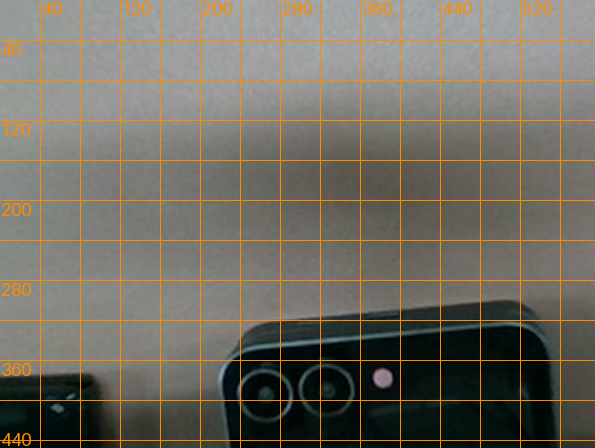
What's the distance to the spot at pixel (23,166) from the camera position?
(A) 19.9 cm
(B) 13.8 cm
(A)
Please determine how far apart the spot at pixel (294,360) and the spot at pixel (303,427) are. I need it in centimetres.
1.4 cm
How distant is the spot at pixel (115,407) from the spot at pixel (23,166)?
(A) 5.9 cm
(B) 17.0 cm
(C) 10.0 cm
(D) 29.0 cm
(A)
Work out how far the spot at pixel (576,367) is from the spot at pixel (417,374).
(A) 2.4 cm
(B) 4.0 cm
(B)
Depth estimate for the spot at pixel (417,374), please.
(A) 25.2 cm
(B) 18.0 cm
(B)
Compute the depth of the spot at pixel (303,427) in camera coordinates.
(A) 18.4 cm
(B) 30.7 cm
(A)
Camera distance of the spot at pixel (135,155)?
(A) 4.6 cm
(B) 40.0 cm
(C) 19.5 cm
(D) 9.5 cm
(C)
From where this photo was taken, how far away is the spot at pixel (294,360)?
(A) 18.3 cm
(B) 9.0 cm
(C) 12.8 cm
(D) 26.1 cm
(A)
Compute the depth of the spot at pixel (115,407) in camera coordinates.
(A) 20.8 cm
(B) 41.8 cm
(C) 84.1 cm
(A)
